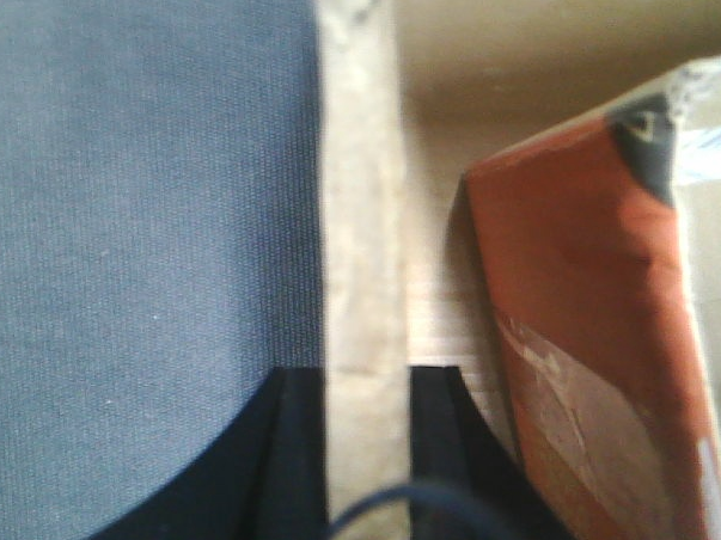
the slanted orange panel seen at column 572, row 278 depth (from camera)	0.145 metres
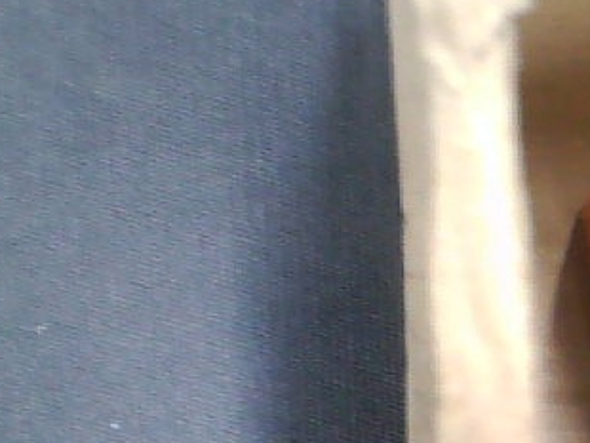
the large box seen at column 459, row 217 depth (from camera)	0.093 metres
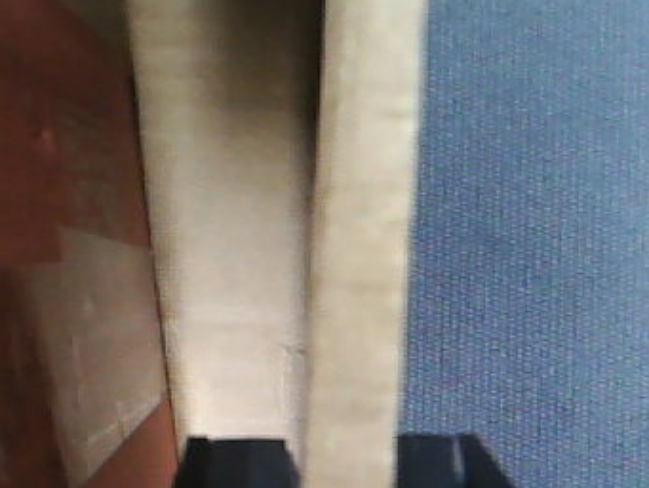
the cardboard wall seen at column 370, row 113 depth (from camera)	0.075 metres
